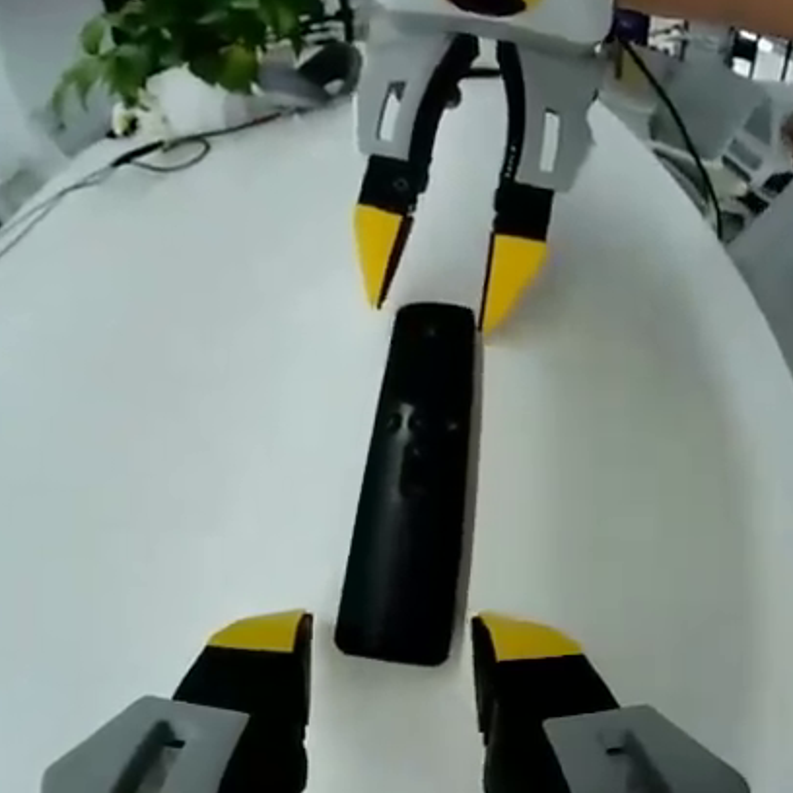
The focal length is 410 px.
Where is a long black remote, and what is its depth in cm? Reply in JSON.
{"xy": [399, 597], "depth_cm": 12.6}
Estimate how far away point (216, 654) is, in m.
0.076
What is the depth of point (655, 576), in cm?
13.0
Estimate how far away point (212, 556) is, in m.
0.151
